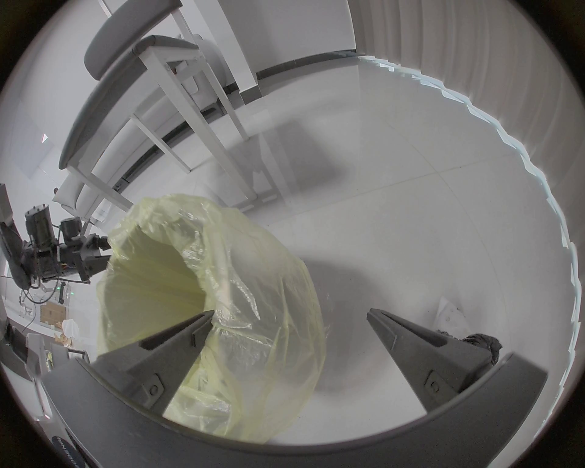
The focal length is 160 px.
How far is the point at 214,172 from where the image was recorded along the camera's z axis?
1.912 ft

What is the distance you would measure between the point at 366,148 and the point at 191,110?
457 millimetres

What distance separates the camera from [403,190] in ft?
1.08

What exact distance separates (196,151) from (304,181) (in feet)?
2.46

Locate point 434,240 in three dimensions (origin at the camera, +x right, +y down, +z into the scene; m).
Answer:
(0.302, 0.012, 0.264)

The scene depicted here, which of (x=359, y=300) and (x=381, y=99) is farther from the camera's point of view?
(x=381, y=99)

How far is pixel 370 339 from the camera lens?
0.23m

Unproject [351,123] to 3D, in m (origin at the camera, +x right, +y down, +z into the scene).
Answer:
(0.217, -0.408, 0.487)

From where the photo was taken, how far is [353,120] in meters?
0.49

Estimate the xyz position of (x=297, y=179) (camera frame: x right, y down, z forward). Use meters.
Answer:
(0.016, -0.154, 0.430)

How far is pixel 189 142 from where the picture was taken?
878 mm

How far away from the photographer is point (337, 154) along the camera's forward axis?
1.420ft

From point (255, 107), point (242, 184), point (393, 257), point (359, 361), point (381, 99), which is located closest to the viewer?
point (359, 361)

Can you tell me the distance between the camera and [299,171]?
1.452 ft

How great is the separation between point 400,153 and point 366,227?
279 millimetres

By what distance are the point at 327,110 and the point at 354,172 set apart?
41.0 cm

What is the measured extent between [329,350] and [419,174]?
46.6 cm

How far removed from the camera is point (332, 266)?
12.17 inches

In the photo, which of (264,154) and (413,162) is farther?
(264,154)

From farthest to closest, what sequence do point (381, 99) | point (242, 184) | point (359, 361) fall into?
1. point (381, 99)
2. point (242, 184)
3. point (359, 361)

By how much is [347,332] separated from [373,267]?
0.13 m

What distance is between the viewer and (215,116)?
37.99 inches

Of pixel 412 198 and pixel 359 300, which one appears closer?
pixel 359 300
